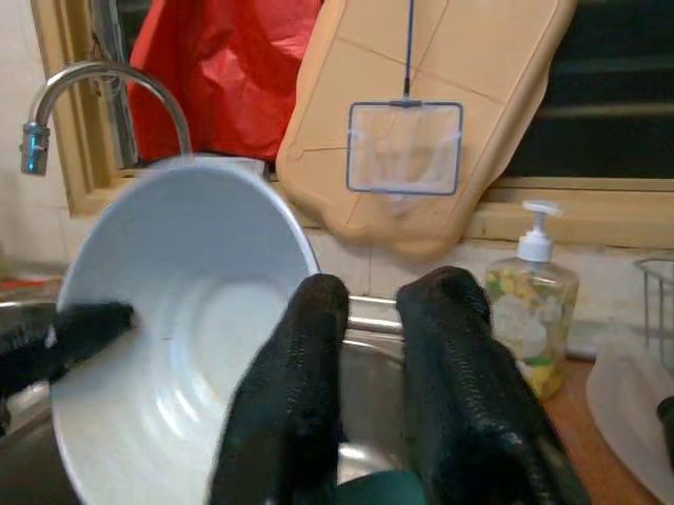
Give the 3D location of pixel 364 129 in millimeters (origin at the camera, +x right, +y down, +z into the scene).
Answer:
(33, -132, 472)

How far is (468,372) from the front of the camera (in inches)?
2.48

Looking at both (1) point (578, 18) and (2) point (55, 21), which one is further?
(2) point (55, 21)

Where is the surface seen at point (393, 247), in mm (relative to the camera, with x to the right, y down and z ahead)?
(71, -1, 525)

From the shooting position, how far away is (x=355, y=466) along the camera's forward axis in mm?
491

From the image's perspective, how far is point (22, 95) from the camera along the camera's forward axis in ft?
2.300

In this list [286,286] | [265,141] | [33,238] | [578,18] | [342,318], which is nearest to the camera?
[342,318]

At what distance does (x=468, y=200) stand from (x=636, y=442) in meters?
0.274

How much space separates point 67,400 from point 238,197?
126mm

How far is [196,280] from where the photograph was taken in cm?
21.6

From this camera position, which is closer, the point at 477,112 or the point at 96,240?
the point at 96,240

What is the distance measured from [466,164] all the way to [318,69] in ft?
0.708

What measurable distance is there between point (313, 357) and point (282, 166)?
51.3 centimetres

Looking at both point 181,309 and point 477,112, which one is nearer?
point 181,309

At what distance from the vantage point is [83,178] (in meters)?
0.706

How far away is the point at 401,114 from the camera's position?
0.464m

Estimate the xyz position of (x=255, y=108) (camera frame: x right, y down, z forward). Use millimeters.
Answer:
(-113, -197, 597)

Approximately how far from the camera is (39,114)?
1.476 feet

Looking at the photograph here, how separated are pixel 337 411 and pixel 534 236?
1.211 ft

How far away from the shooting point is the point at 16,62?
689mm

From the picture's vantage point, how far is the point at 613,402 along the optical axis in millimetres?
358

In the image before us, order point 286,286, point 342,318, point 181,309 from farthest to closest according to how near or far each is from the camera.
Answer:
1. point 181,309
2. point 286,286
3. point 342,318

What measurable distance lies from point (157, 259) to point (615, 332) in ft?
1.536
